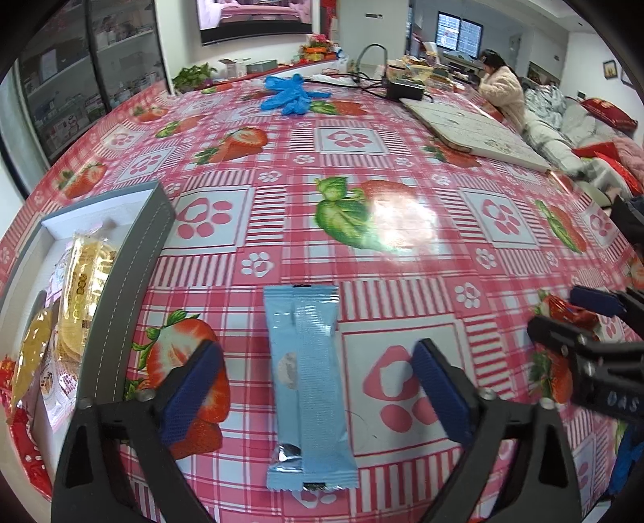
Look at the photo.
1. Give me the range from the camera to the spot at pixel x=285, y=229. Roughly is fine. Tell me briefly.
Depth: 16 cm.
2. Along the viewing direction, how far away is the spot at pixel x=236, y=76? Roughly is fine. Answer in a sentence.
The depth is 157 cm.
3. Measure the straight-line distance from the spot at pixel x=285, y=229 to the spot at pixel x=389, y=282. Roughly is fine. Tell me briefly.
About 7 cm, straight-line.
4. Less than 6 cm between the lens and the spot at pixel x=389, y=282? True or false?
false
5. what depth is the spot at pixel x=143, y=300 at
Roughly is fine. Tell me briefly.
13 cm from the camera.
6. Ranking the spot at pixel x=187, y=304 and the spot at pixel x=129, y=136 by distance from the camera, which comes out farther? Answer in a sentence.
My answer is the spot at pixel x=129, y=136.
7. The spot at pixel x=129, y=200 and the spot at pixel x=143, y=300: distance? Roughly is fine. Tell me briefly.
Estimated: 9 cm.
